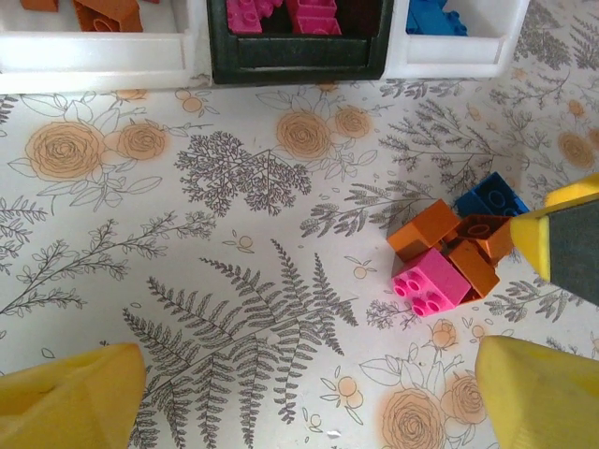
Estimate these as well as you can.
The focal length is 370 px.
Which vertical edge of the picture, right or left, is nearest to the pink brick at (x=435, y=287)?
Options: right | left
right
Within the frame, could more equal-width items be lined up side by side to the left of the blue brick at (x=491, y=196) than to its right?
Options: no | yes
yes
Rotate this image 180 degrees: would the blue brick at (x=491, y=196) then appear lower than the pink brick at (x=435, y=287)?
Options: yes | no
yes
